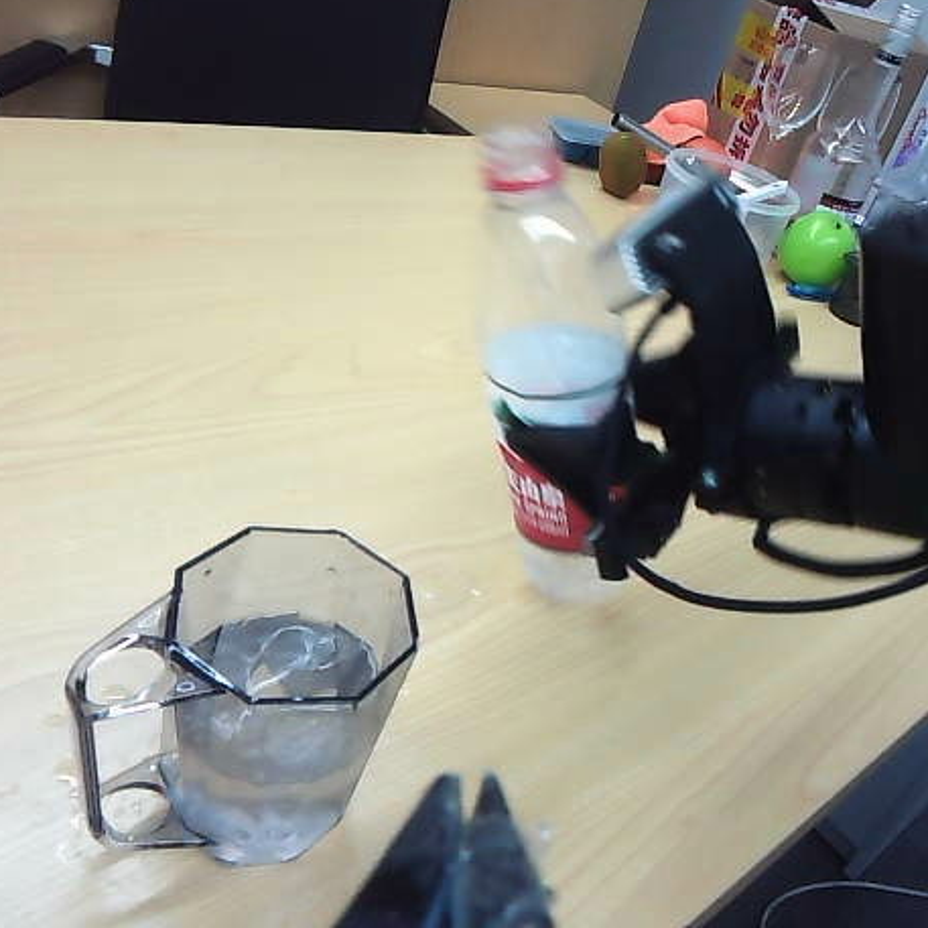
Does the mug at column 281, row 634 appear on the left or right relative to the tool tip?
left

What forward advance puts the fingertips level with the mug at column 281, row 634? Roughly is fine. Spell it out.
one hundred ninety-eight millimetres

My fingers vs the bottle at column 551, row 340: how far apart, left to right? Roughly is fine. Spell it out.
right four millimetres

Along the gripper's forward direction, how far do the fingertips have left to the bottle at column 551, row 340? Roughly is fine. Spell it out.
two hundred eighty-three millimetres

